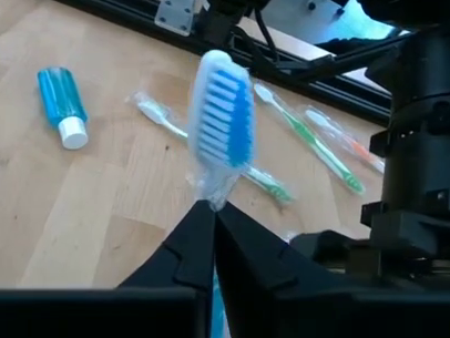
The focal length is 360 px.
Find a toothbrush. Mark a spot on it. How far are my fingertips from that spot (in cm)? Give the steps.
Where the fingertips would meet: at (210, 212), depth ≈ 11.0 cm
Toothbrush: at (298, 125), depth ≈ 46.2 cm
Ahead = object depth − fingertip depth = 46.2 − 11.0 = 35.2 cm
Right of the fingertips ≈ 14.7 cm
Down from the fingertips ≈ -5.0 cm
Total distance = √(ahead² + right² + down²) = √(35.2² + 14.7² + (-5.0)²) = 38.5 cm
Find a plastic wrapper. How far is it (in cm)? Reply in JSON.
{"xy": [337, 136], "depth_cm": 48.0}
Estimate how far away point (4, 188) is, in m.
0.278
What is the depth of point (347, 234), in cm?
37.3
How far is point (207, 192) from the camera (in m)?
0.105
